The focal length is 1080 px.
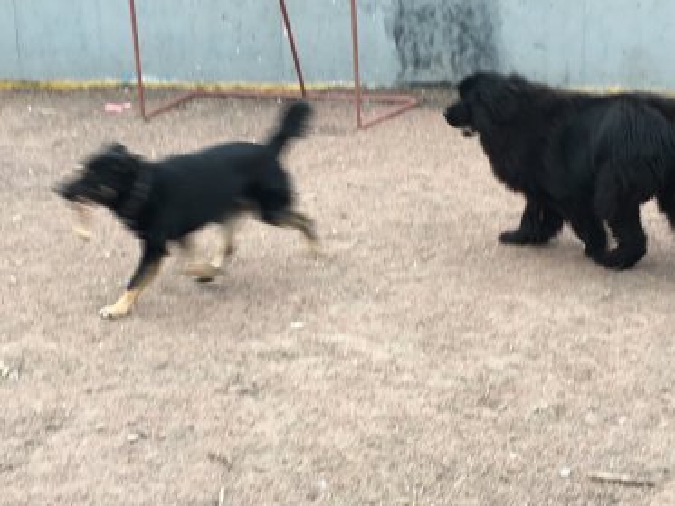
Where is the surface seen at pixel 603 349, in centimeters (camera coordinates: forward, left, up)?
(476, -117, -43)

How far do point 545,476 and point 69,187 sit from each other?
2.59 meters

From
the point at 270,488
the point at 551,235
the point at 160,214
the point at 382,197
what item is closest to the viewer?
the point at 270,488

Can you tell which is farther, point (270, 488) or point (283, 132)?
point (283, 132)

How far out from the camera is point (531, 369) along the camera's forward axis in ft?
15.0

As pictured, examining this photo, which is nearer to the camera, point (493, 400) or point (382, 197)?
point (493, 400)

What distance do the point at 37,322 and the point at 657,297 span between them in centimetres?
307

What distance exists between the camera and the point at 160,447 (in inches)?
157

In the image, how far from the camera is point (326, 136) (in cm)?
971

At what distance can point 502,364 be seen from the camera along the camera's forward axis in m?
4.63

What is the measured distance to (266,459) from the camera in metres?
3.85

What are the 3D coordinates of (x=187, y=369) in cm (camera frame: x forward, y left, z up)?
(468, 65, -50)

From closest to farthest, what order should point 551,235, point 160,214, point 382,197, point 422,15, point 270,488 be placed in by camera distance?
point 270,488 → point 160,214 → point 551,235 → point 382,197 → point 422,15

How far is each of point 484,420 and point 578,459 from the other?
1.44 ft

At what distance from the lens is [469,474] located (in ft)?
12.1

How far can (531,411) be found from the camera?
13.7ft

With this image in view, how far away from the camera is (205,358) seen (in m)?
4.80

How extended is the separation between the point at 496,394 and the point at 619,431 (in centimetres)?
53

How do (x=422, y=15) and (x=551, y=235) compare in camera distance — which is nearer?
(x=551, y=235)

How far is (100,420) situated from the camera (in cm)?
422

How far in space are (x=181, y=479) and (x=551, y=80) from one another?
836cm

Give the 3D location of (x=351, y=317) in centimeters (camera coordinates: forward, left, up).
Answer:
(525, -7, -31)

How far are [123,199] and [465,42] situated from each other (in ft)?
23.5
